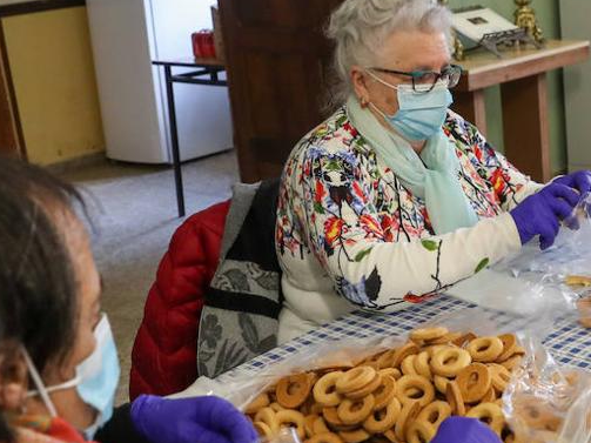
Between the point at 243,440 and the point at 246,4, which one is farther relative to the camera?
the point at 246,4

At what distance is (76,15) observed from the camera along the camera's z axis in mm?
6790

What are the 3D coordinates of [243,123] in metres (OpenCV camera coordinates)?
(-0.21, -0.41, 4.58)

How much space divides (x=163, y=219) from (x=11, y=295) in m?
4.83

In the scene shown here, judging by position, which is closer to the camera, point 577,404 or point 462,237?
point 577,404

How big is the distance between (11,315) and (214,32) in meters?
4.88

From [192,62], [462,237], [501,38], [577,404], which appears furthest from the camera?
[192,62]

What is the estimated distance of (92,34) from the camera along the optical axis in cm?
674

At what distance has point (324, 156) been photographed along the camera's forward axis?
188 centimetres

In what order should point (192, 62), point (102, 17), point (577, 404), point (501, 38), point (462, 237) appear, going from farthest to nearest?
point (102, 17) → point (192, 62) → point (501, 38) → point (462, 237) → point (577, 404)

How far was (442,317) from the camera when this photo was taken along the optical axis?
1.67 meters

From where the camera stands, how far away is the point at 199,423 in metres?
1.30

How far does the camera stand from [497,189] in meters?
2.18

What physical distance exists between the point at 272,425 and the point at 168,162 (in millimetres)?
5412

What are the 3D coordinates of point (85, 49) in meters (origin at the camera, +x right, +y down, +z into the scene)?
(-1.28, -1.06, 6.87)

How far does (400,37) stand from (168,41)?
456cm

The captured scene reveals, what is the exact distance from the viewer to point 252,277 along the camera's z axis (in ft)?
6.41

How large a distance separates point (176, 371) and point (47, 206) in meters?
1.21

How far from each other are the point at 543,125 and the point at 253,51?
4.20 ft

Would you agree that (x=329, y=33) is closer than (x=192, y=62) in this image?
Yes

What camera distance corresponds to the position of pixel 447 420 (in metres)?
1.15

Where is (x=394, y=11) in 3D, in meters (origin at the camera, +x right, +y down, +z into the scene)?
(0.19, -0.39, 1.99)

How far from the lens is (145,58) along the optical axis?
6.41 metres
